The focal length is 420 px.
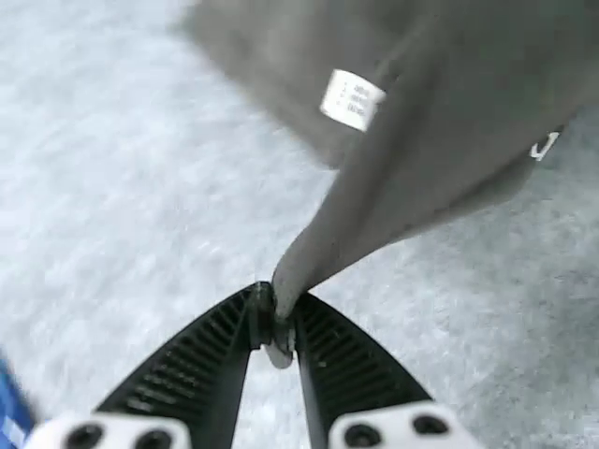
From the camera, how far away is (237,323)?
0.370 ft

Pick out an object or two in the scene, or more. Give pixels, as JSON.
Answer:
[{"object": "olive shirt", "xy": [449, 123]}]

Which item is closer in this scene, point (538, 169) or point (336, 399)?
point (336, 399)

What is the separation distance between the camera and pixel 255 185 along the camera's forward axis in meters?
0.229

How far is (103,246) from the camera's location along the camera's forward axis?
256 mm

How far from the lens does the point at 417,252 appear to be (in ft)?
0.720

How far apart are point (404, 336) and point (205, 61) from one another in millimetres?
179

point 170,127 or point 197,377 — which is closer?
point 197,377

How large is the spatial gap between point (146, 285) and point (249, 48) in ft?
0.484

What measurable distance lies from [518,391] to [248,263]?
0.512ft

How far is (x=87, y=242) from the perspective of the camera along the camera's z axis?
0.847ft

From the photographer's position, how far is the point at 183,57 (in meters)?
0.224

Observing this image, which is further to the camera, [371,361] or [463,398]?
[463,398]

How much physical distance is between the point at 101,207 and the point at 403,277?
6.96 inches

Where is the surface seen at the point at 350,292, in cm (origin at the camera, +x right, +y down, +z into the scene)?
(3.3, 3.9, 23.1)

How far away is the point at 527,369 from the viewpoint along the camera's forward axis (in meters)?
0.218

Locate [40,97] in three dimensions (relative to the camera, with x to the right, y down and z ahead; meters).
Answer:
(-0.143, -0.071, 0.245)

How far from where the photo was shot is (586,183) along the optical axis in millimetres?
198
